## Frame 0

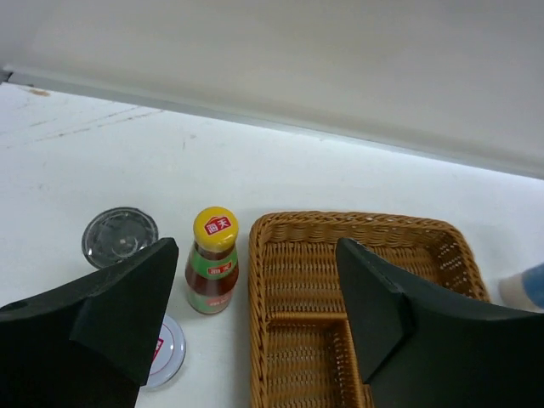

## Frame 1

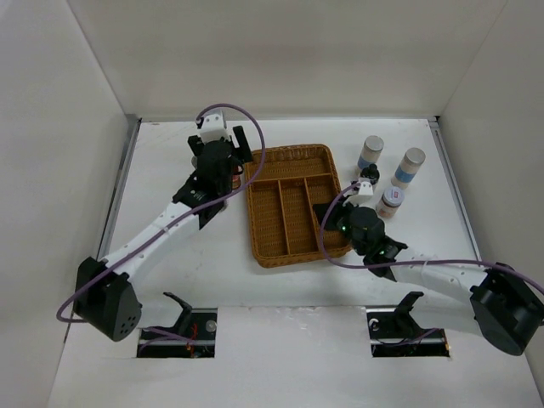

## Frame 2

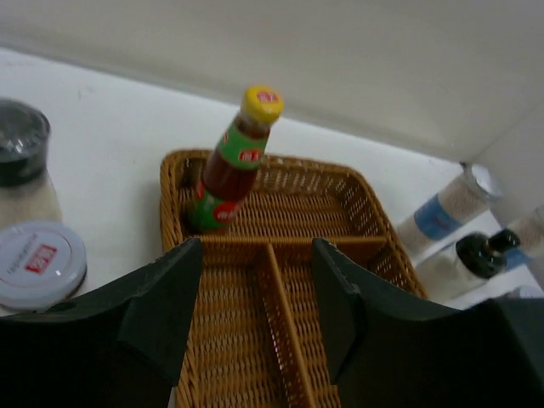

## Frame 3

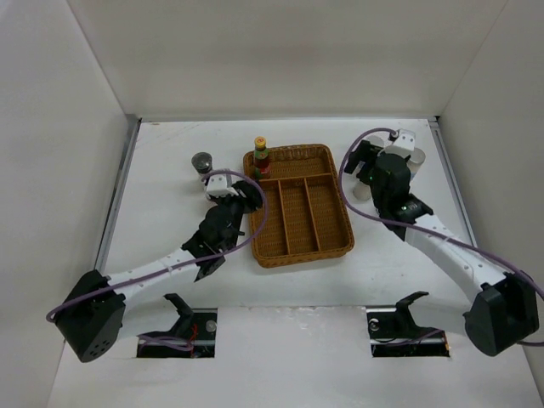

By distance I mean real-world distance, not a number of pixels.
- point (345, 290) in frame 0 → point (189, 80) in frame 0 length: 48.6 cm
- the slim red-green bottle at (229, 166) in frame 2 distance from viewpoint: 29.3 cm
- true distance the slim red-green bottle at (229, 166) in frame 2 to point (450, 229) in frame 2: 36.0 cm
